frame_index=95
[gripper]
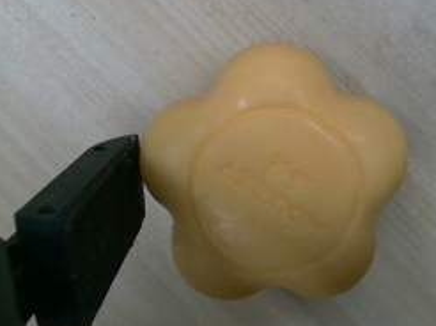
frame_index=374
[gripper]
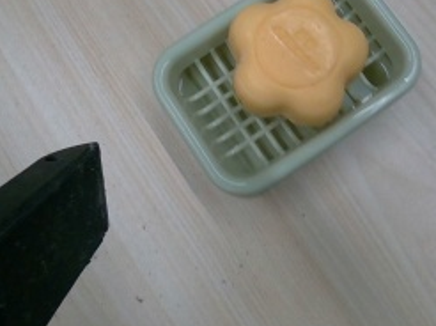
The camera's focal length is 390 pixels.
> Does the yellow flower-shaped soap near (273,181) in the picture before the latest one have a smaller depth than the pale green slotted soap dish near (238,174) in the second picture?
yep
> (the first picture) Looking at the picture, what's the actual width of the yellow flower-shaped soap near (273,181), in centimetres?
5.4
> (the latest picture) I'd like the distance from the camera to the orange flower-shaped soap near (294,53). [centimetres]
17.0
